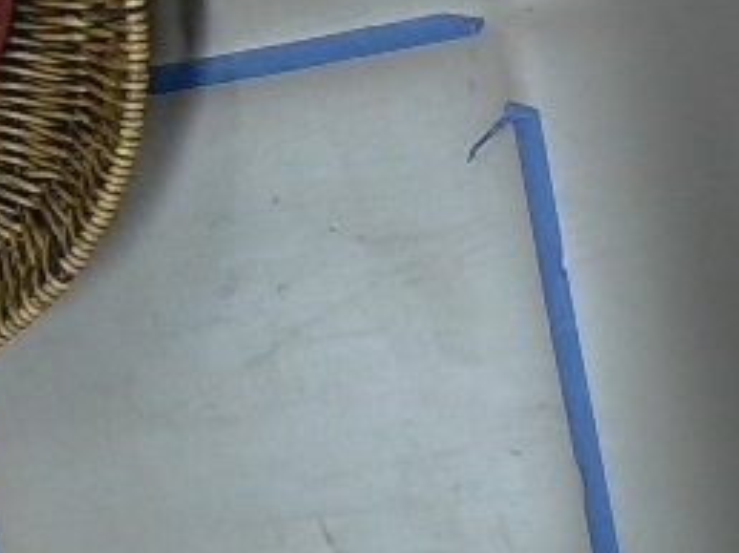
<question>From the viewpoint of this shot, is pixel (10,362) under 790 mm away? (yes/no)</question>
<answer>yes</answer>
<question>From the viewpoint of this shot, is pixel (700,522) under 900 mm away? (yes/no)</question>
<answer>yes</answer>
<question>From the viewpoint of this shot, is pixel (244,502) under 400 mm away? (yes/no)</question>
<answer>no</answer>
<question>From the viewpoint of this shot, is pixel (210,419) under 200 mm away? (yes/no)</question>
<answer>no</answer>
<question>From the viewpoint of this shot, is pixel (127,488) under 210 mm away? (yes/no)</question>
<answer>no</answer>
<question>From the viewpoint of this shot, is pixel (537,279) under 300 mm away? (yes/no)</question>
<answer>no</answer>
